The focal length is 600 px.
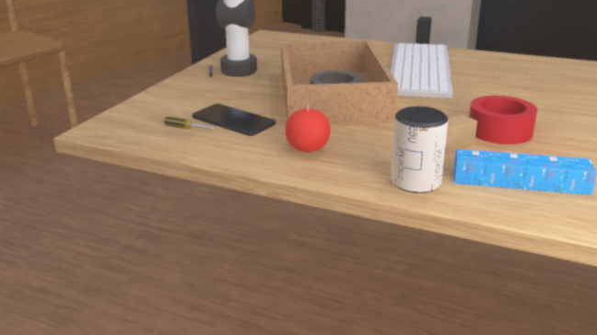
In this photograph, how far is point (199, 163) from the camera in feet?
3.177

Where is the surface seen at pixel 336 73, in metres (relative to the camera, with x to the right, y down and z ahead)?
(0.083, -0.204, 1.293)

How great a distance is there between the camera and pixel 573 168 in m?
0.861

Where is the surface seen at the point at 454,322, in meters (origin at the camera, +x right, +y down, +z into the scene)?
(0.413, 0.410, 1.618)

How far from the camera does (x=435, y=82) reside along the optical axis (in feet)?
4.135

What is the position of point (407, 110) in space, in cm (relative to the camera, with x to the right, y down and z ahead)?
(15.7, -8.2, 86.9)

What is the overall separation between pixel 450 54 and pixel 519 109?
462 mm

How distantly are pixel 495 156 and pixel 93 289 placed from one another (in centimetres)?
128.0

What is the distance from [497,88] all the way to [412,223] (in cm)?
55.4

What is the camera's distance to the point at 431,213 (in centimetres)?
82.9

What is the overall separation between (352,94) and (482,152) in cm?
27.2

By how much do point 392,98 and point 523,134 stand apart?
9.09 inches

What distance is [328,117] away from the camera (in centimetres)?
110.2

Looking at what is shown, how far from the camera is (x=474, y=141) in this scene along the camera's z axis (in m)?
1.022

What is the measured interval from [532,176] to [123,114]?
0.744m

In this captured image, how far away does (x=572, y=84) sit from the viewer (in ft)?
4.238

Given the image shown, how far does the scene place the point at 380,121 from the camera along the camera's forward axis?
3.650 ft

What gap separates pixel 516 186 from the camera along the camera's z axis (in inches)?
34.82
